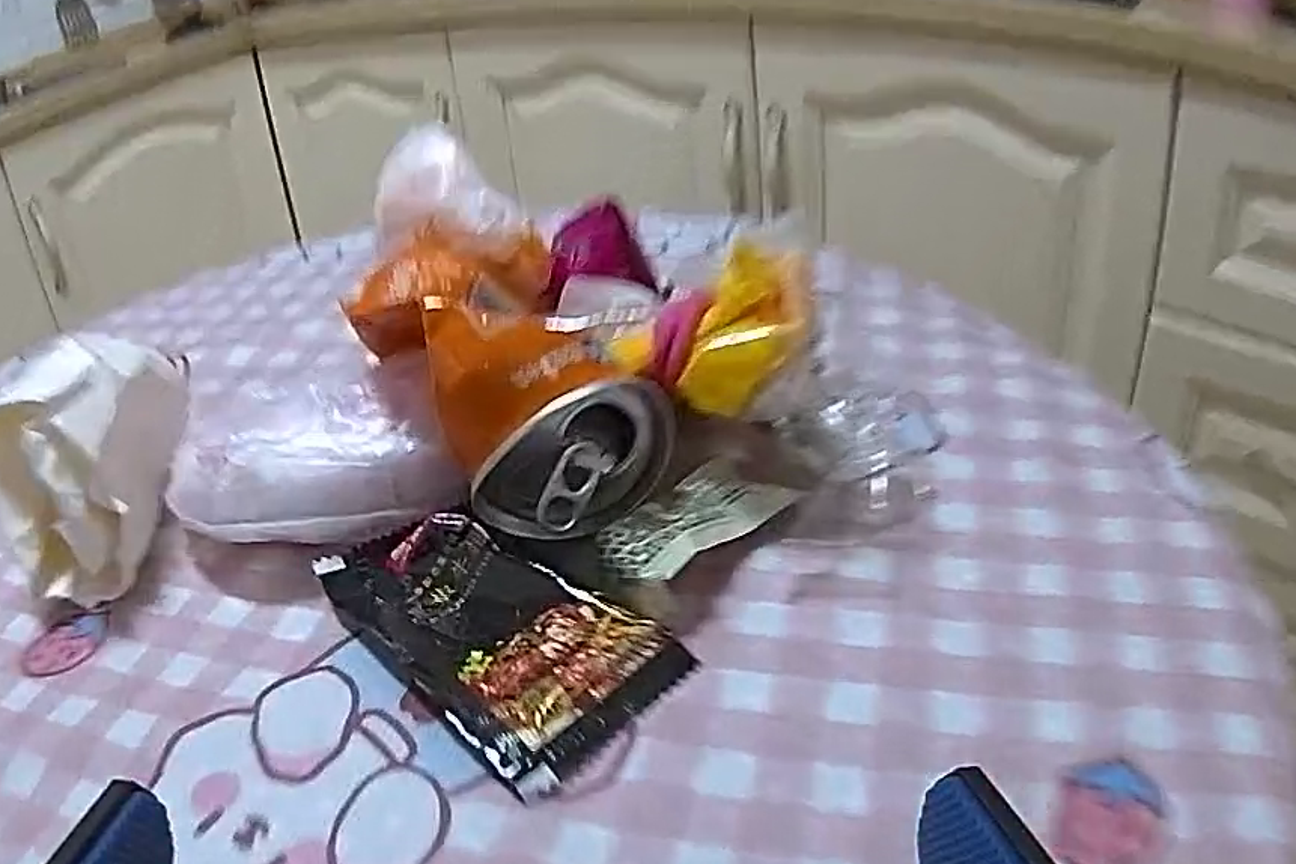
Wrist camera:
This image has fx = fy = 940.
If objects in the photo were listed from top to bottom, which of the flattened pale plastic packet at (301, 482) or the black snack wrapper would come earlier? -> The flattened pale plastic packet
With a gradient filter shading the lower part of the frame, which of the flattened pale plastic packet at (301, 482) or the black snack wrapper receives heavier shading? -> The black snack wrapper
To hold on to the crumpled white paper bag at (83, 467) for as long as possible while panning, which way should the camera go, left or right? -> Left
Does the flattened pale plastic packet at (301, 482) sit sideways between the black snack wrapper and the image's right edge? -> No
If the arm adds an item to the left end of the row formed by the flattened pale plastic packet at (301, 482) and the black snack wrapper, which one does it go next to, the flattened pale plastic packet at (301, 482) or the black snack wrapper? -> The flattened pale plastic packet
